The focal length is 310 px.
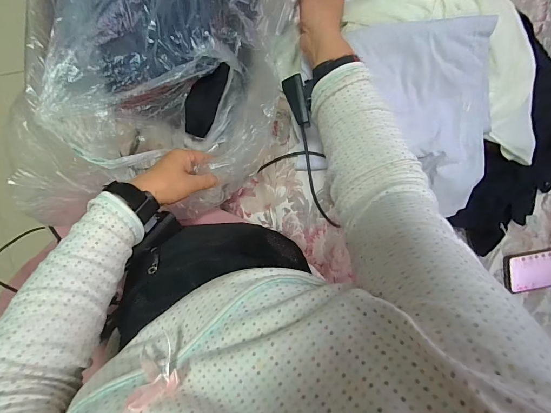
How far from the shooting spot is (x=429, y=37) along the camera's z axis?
1.468 ft

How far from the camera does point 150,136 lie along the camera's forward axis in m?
0.54

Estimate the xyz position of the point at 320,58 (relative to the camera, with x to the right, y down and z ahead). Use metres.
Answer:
(0.058, -0.192, 0.410)

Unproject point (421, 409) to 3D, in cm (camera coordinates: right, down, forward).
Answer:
(7.8, 10.8, 17.1)

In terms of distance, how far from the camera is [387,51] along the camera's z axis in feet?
1.50

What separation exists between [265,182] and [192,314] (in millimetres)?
330

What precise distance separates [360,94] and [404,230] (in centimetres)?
19.1

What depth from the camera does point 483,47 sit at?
0.47 meters

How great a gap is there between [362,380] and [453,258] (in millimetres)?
117

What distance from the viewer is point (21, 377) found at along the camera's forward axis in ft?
0.81

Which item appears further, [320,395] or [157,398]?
[157,398]

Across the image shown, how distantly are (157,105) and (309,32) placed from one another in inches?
8.72

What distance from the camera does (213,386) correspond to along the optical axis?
0.23 metres

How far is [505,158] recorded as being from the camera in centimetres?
52.4

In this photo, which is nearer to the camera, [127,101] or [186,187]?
[127,101]

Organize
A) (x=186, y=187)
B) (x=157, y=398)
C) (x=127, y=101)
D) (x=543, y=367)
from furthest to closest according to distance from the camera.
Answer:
(x=186, y=187)
(x=127, y=101)
(x=157, y=398)
(x=543, y=367)

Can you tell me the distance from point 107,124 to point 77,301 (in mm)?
236

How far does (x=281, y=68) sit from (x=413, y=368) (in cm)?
45.7

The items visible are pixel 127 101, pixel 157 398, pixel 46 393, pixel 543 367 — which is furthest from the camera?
pixel 127 101

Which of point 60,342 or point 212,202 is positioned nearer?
point 60,342

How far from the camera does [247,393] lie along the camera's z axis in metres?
0.21

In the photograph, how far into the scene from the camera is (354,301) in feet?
0.74

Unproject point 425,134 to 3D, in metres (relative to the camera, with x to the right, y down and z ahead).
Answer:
(0.229, -0.110, 0.491)
